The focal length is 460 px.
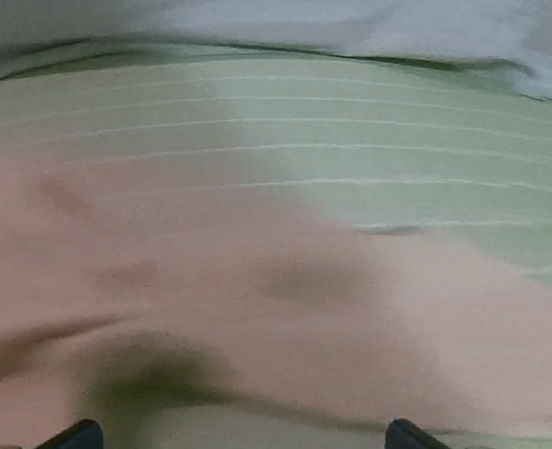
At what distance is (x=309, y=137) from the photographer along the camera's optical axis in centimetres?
35.9

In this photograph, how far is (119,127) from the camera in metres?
0.34

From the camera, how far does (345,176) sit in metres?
0.32

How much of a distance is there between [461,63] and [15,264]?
54.6 cm

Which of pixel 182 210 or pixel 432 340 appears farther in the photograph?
pixel 182 210

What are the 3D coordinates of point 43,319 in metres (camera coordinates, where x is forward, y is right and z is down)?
(0.196, -0.112, 0.043)

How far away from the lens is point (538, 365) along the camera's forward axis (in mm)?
214

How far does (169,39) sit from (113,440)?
41.6 centimetres

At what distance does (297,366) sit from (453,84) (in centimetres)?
45.5

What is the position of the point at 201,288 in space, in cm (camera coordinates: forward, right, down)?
(22.6, -3.7, 3.2)

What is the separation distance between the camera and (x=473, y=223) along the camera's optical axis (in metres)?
0.30

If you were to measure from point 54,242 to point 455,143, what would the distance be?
340 millimetres

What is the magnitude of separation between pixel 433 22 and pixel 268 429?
50.5cm

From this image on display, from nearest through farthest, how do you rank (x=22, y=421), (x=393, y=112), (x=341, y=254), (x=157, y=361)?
(x=22, y=421)
(x=157, y=361)
(x=341, y=254)
(x=393, y=112)

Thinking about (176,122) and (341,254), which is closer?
(341,254)

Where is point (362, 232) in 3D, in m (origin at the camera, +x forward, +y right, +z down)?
(0.277, 0.053, 0.004)

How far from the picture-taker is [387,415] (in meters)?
0.18

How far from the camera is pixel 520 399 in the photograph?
7.71 inches

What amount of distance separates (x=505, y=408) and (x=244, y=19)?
16.92 inches

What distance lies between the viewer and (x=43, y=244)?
0.776 feet

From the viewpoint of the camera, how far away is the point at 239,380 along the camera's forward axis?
0.19 meters

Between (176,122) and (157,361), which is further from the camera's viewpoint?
(176,122)

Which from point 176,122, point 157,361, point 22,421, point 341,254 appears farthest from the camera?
point 176,122
